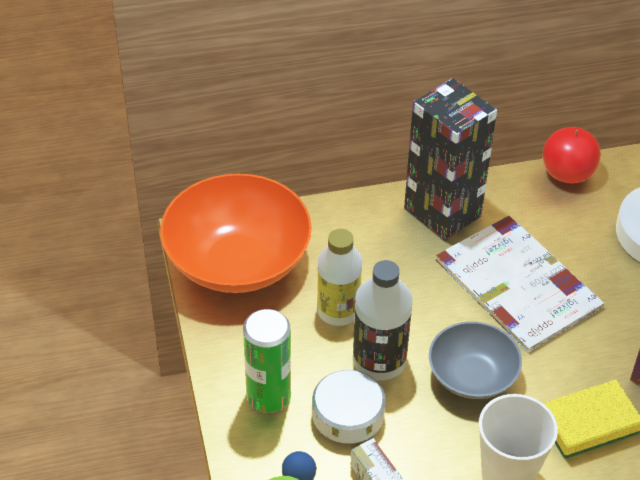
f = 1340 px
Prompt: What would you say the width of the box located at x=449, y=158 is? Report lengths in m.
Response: Something like 0.10 m.

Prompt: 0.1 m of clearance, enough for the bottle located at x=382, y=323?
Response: yes

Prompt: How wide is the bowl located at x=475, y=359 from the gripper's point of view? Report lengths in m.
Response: That'd be about 0.11 m.

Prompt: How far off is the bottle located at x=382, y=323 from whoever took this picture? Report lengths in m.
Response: Close to 1.52 m.

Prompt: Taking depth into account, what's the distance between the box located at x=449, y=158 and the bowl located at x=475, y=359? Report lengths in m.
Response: Close to 0.25 m.

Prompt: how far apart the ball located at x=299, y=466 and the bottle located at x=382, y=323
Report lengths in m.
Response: Just about 0.19 m.

